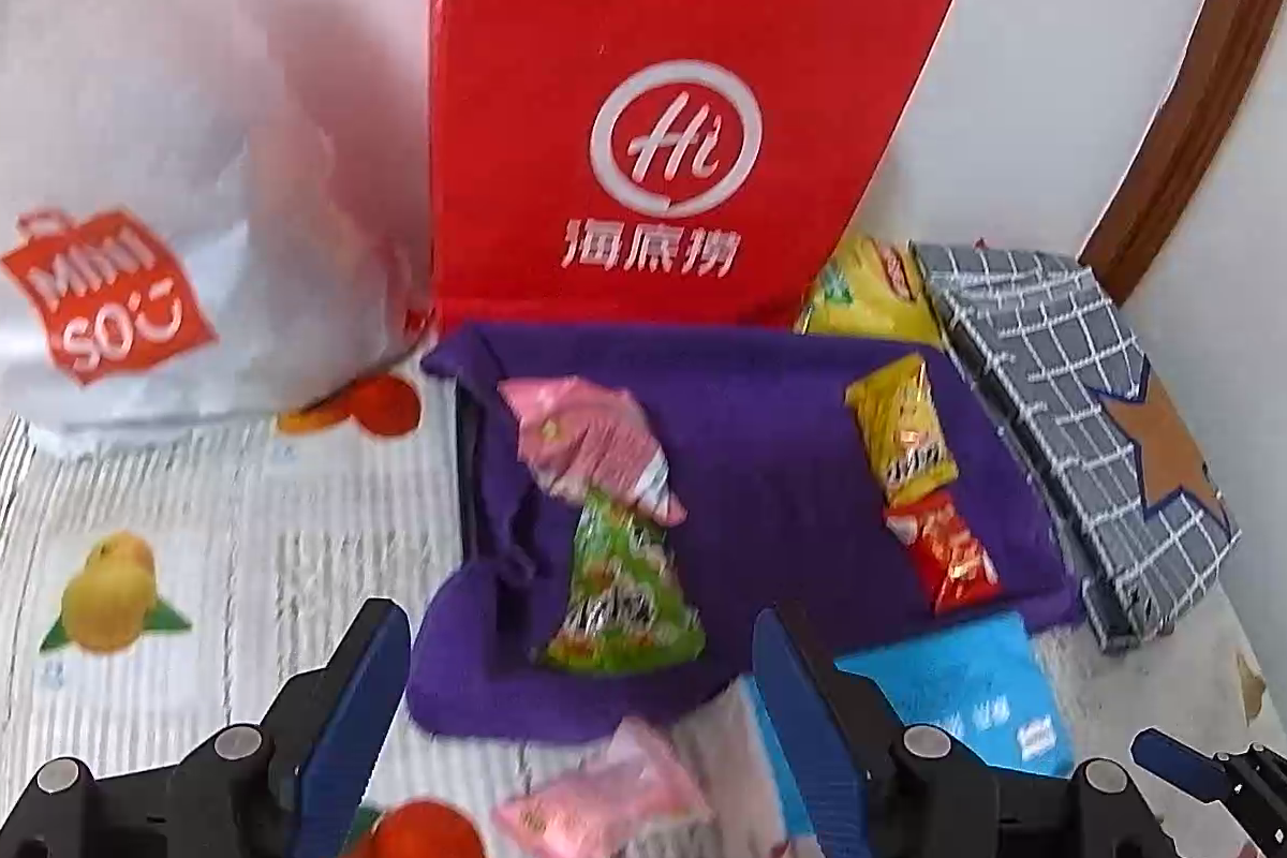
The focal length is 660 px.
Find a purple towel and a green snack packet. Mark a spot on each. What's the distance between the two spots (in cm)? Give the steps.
Purple towel: at (774, 484), depth ≈ 35.6 cm
Green snack packet: at (625, 624), depth ≈ 24.7 cm
Offset across the image ≈ 10.2 cm
Depth offset = 35.6 − 24.7 = 10.9 cm
Distance = √(offset across the image² + depth offset²) = √(10.2² + 10.9²) = 14.9 cm
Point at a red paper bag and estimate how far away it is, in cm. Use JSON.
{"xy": [674, 91], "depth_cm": 26.6}
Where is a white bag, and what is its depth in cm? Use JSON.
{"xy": [113, 212], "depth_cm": 19.8}
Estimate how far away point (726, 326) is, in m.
0.388
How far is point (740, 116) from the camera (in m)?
0.280
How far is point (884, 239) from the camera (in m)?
0.503
